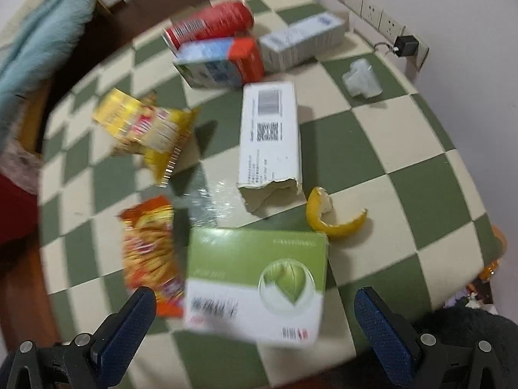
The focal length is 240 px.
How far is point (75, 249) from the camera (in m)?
0.236
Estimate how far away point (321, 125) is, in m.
0.202
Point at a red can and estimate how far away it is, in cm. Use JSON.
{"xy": [228, 18], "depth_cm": 19.8}
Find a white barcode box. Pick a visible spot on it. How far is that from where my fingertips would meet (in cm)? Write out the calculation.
Where the fingertips would meet: at (257, 286), depth ≈ 12.9 cm
White barcode box: at (271, 161), depth ≈ 16.8 cm
Forward = object depth - fingertip depth = 16.8 - 12.9 = 3.9 cm
Right of the fingertips ≈ 1.0 cm
Down from the fingertips ≈ -7.9 cm
Total distance = √(forward² + right² + down²) = √(3.9² + 1.0² + (-7.9)²) = 8.9 cm
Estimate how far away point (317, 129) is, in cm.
20.2
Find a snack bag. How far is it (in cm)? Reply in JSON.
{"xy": [149, 260], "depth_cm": 16.7}
